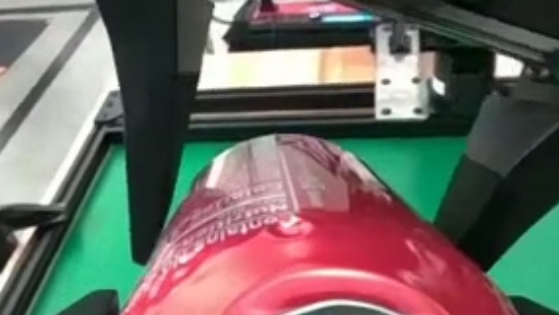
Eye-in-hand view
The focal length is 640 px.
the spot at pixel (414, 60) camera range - 27.0in
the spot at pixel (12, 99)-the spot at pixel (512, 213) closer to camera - the spot at pixel (512, 213)
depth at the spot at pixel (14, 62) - 104.6in
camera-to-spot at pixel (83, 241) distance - 21.8in
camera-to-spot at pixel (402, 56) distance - 27.4in
